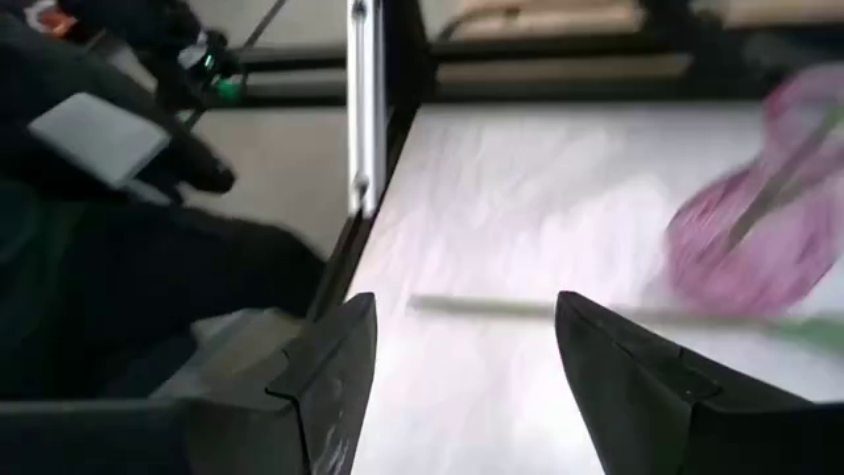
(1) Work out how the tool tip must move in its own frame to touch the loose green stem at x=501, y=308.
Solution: 29 mm to the right, then 59 mm down, then 107 mm forward
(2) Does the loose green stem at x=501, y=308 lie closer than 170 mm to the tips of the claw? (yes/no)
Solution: yes
